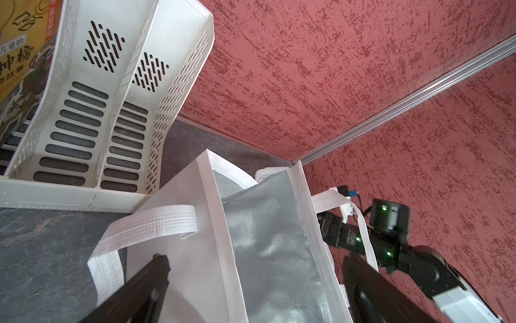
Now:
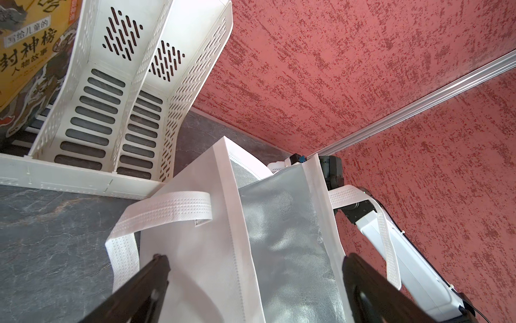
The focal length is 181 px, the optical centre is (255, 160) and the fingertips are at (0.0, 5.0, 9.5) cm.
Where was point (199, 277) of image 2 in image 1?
[186, 290]
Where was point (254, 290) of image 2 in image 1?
[239, 299]
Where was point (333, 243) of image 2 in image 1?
[317, 247]
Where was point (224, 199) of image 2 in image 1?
[208, 211]
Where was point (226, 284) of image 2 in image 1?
[213, 295]
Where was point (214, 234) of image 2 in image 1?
[200, 246]
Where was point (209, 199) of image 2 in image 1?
[194, 212]
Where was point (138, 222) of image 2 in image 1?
[121, 239]
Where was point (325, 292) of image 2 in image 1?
[312, 295]
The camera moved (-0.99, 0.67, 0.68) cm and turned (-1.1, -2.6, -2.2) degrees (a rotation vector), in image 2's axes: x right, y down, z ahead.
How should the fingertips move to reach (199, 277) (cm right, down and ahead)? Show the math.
Match in image 1: (186, 290)
Lens distortion: small
Without the rotation = (186, 290) rotated by (1.1, 2.6, 2.2) degrees = (191, 280)
Shift in x = 191 - 199 = -8 px, too small to triangulate
Depth ≈ 18.5 cm
Right of the camera ≈ -5.7 cm
Down from the camera ≈ 11.2 cm
From the fingertips = (right, down, depth) - fingertips = (-5.7, 11.2, 18.5) - (0.0, 5.0, 9.5) = (-5.7, 6.2, 9.0) cm
If I closed now, would that point be between the fingertips? no
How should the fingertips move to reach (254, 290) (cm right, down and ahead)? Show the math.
Match in image 1: (239, 299)
Lens distortion: small
Without the rotation = (239, 299) rotated by (1.1, 2.6, 2.2) degrees = (242, 293)
Shift in x = 242 - 254 = -12 px
Pixels from centre = 242 - 255 = -13 px
Depth = (focal length · move right - pixels from centre · move ahead) / shift = (181 · (-0.99) - (-13) · 0.68) / (-12) = (-179.19 - (-8.84)) / (-12) = -170.35 / (-12) = 14.2 cm
Right of the camera ≈ -0.1 cm
Down from the camera ≈ 9.5 cm
From the fingertips = (right, down, depth) - fingertips = (-0.1, 9.5, 14.2) - (0.0, 5.0, 9.5) = (-0.1, 4.5, 4.7) cm
If I closed now, would that point be between the fingertips? no
